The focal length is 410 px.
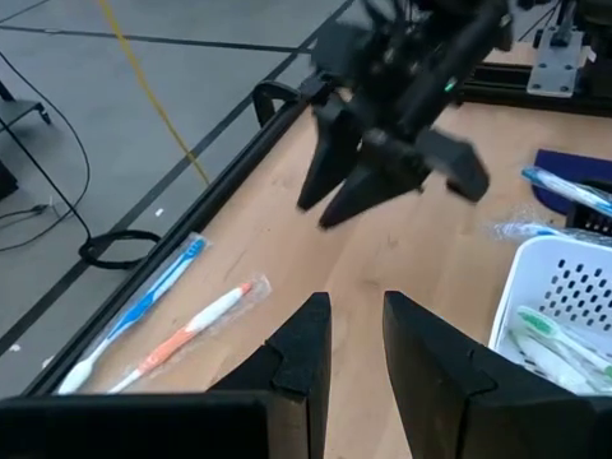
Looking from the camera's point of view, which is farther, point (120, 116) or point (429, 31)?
point (120, 116)

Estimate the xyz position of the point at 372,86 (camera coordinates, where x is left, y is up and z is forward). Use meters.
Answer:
(-0.046, 0.098, 0.281)

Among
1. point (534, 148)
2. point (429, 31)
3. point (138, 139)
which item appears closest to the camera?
point (429, 31)

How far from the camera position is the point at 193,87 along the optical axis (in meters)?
2.54

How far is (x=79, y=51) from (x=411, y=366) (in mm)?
3893

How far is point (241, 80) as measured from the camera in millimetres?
2495

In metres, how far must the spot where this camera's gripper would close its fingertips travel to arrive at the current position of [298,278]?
0.28

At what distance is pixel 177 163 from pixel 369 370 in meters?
1.87

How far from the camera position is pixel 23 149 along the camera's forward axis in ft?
7.62

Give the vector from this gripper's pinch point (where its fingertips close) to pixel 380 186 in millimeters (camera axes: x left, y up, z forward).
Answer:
(-42, 51, 191)

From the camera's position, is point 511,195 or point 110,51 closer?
point 511,195

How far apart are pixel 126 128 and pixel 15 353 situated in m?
1.35

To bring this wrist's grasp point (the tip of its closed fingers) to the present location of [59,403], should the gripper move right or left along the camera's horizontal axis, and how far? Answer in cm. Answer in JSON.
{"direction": "left", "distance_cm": 3.4}

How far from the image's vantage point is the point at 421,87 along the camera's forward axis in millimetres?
279

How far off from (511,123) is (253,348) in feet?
1.31

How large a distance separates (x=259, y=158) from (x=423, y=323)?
1.489 feet

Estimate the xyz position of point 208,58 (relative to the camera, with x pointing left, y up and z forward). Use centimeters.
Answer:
(65.3, 115.1, 278.5)

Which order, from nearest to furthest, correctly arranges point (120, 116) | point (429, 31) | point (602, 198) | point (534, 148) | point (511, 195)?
point (429, 31) → point (602, 198) → point (511, 195) → point (534, 148) → point (120, 116)

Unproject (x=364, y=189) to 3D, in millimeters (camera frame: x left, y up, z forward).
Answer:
(-42, 29, 297)

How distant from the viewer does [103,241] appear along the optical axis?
1.54 m

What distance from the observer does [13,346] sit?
143.2 centimetres

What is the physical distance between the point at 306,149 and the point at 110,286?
1288mm

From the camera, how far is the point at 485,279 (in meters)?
0.35

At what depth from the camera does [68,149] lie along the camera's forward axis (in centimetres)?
226.7

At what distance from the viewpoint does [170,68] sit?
2784 mm

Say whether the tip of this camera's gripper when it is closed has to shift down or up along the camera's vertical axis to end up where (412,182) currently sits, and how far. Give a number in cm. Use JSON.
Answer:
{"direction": "up", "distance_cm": 5.3}
